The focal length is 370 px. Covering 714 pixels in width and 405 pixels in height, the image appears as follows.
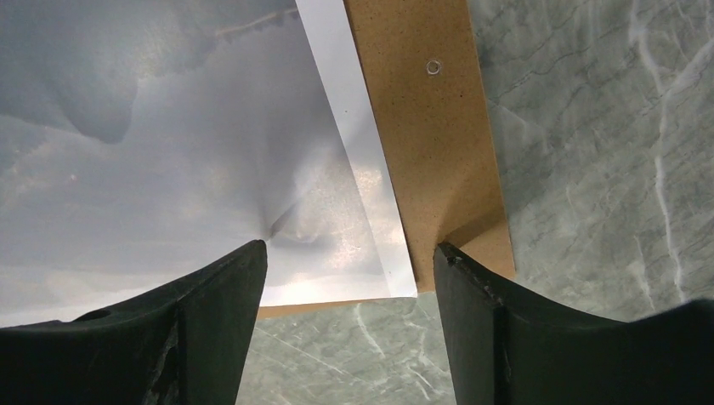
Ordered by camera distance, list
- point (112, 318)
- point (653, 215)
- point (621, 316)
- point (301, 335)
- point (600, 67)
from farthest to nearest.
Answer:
point (301, 335) > point (621, 316) > point (653, 215) > point (600, 67) > point (112, 318)

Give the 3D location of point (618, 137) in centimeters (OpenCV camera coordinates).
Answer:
(8.4, -2.1, 11.6)

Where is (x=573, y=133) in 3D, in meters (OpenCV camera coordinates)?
(0.070, -0.022, 0.117)

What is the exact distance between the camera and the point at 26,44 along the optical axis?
0.12m

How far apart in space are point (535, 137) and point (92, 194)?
17.4cm

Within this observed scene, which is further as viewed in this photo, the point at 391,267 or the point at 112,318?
the point at 391,267

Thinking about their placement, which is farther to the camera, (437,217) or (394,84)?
(437,217)

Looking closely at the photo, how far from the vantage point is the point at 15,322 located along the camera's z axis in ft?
0.73

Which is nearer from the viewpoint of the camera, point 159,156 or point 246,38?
point 246,38

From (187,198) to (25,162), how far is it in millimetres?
66

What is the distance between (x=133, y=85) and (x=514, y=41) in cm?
12.1

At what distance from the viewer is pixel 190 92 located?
0.12 m

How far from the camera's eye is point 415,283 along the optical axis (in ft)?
0.54

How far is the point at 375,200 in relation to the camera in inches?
5.51

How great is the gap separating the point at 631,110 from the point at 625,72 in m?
0.01

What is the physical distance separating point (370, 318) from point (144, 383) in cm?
13.2

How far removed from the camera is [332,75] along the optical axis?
11.3cm

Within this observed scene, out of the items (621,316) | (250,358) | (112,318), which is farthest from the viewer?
(250,358)

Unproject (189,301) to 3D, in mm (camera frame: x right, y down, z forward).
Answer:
(-39, 23, 86)

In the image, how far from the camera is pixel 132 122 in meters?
0.13

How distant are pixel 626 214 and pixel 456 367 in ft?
0.28

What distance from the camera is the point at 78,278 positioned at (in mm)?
190

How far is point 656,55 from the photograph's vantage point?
10.1 centimetres
